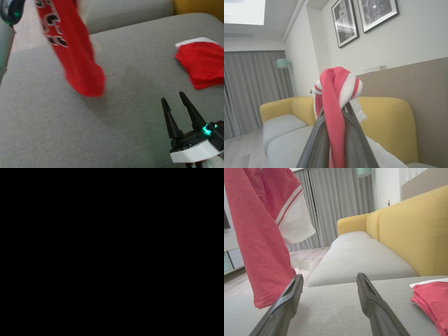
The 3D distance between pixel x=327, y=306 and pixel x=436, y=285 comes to 267 millimeters.
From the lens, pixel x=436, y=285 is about 303 millimeters away.
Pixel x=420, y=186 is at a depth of 1273 millimeters.
